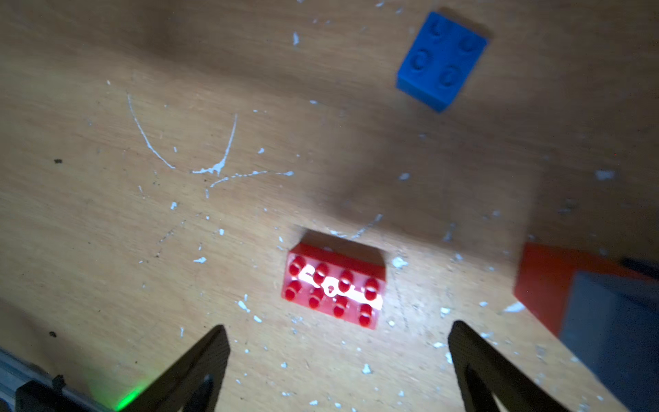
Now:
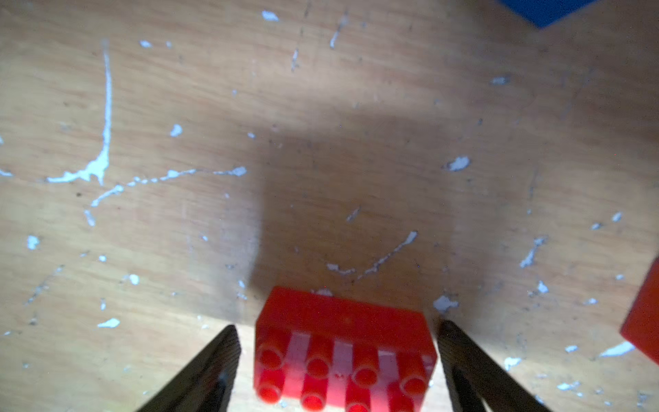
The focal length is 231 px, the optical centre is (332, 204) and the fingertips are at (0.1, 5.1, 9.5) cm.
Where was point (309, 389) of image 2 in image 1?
[312, 294]
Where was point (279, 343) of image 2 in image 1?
[299, 262]
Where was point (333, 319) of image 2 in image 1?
[331, 259]
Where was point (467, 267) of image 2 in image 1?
[412, 239]
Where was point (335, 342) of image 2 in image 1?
[331, 266]
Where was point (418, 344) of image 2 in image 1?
[375, 275]
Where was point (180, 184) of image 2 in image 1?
[258, 178]
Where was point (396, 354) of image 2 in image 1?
[361, 277]
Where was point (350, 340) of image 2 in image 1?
[340, 266]
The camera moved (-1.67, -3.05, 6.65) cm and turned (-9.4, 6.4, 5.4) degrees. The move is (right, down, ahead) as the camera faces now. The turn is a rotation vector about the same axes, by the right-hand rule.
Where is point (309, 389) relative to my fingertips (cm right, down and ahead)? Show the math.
Match in image 1: (312, 294)
Lens distortion: small
With the camera's turn undone = (312, 294) rotated by (9.4, -6.4, -5.4) degrees = (294, 256)
Shift in y = 256 - 389 = -133 px
Pixels from centre = 256 - 204 = 52 px
Depth = (focal length · move down - pixels from centre · move ahead) / shift = (231 · (-3.05) - 52 · 6.65) / (-133) = (-704.55 - 345.8) / (-133) = -1050.35 / (-133) = 7.9 cm
Right of the camera ≈ -0.8 cm
Down from the camera ≈ 5.9 cm
From the fingertips = (right, down, depth) - fingertips = (-0.8, 5.9, 7.9) - (0.1, 5.1, 9.5) = (-0.9, 0.8, -1.6) cm
Between the fingers? yes
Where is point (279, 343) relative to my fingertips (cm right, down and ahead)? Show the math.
Match in image 1: (299, 262)
Lens distortion: small
With the camera's turn undone = (299, 262) rotated by (9.4, -6.4, -5.4) degrees = (277, 228)
Shift in y = 228 - 343 = -115 px
Pixels from centre = 228 - 204 = 24 px
Depth = (focal length · move down - pixels from centre · move ahead) / shift = (231 · (-3.05) - 24 · 6.65) / (-115) = (-704.55 - 159.6) / (-115) = -864.15 / (-115) = 7.5 cm
Right of the camera ≈ -1.7 cm
Down from the camera ≈ 4.2 cm
From the fingertips = (right, down, depth) - fingertips = (-1.7, 4.2, 7.5) - (0.1, 5.1, 9.5) = (-1.8, -0.9, -2.0) cm
Between the fingers? maybe
